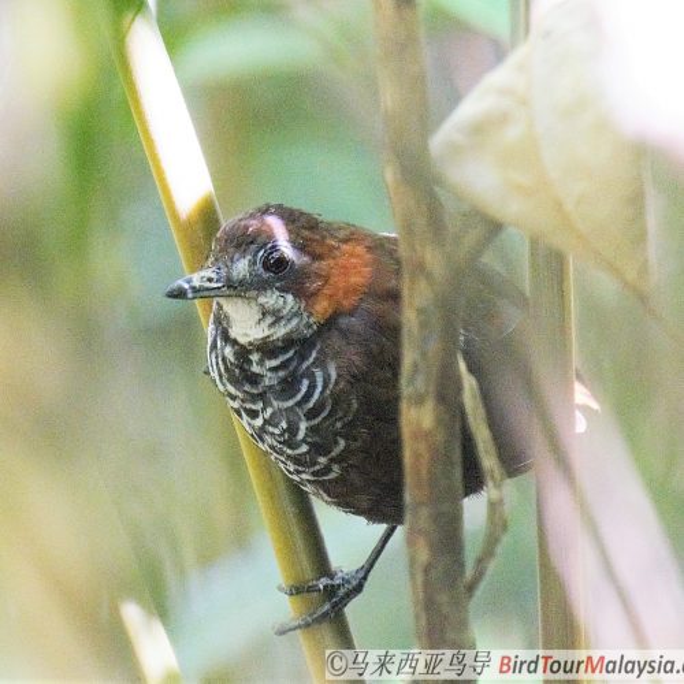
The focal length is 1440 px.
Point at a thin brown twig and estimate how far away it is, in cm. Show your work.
Position in the image: (489, 475)
Opposite edges: (461, 354), (472, 595)
Size in the image = √((472 − 461)² + (595 − 354)²) = 241 px
Real size ≈ 5.0 cm
Distance = focal length × real size ÷ size in the image = 1440 × 5.0 ÷ 241 = 29.9 cm
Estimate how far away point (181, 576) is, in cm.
34.7
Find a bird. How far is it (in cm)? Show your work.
Position in the image: (342, 364)
Opposite edges: (231, 220), (465, 491)
Size in the image = √((465 − 231)² + (491 − 220)²) = 358 px
Real size ≈ 7.8 cm
Distance = focal length × real size ÷ size in the image = 1440 × 7.8 ÷ 358 = 31.4 cm
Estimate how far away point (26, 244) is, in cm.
34.6
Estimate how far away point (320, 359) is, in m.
0.318
